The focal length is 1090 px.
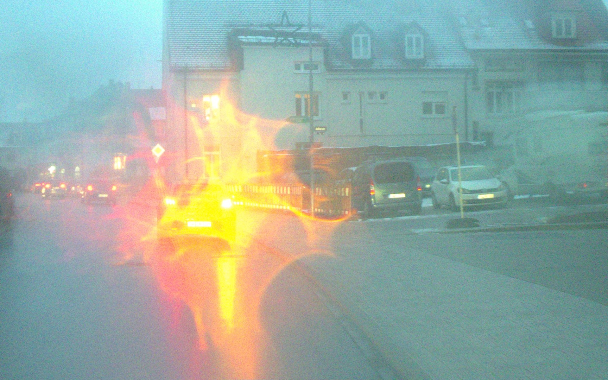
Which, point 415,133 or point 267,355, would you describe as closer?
point 267,355

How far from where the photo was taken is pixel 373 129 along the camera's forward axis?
56.8 m

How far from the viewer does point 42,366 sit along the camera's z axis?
884 cm

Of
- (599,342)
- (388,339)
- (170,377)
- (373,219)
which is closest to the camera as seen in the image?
(170,377)

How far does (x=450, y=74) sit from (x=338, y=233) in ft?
85.6

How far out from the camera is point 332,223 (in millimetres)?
33402

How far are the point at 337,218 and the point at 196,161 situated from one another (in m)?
32.4

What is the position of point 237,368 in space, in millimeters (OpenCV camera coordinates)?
(-510, 1444, 8642)

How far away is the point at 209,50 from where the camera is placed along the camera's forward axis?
56002mm

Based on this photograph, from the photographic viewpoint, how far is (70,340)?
32.9ft

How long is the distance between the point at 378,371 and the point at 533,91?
174 feet

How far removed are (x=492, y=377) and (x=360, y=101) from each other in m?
49.1

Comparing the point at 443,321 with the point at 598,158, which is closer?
the point at 443,321

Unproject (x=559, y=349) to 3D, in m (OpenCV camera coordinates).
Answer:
(2.14, 1.35, 9.02)

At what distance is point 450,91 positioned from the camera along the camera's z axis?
57.6 m

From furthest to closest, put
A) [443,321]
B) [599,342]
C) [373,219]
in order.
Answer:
1. [373,219]
2. [443,321]
3. [599,342]

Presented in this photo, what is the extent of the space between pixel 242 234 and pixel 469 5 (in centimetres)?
4156

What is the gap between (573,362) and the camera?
8.33m

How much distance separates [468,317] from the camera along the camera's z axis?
11232 mm

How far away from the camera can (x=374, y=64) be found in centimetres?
5659

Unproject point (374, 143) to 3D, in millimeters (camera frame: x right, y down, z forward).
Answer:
(3769, -2205, 56768)

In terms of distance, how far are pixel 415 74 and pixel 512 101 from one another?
6.42 meters

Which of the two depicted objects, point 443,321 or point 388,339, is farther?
point 443,321
